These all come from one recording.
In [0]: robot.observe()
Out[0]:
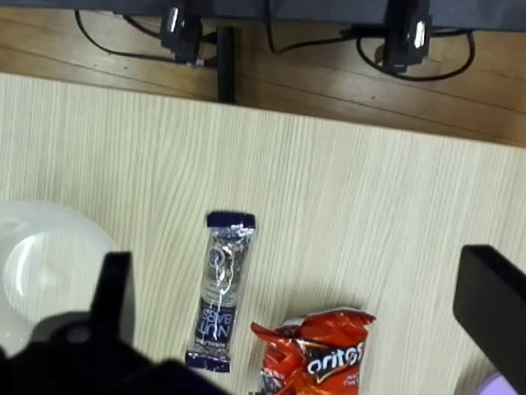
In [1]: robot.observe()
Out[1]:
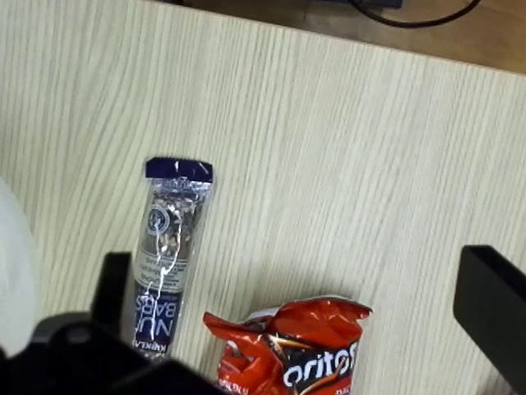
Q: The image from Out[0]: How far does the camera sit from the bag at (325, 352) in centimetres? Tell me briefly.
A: Close to 54.6 centimeters.
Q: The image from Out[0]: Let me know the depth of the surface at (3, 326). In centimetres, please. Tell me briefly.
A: It's roughly 58.0 centimeters from the lens.
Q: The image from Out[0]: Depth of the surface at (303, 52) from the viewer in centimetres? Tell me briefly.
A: Its depth is about 125.5 centimeters.
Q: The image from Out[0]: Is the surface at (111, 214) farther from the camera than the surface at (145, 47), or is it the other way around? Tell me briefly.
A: It's the surface at (145, 47).
